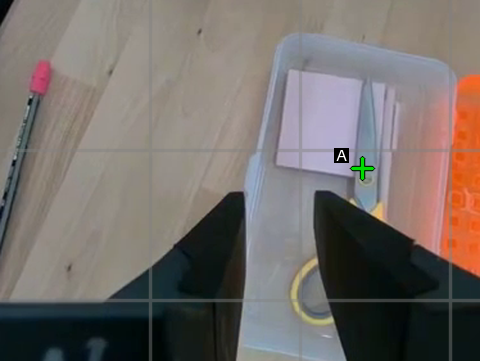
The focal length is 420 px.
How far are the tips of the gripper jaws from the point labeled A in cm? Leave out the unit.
22.4
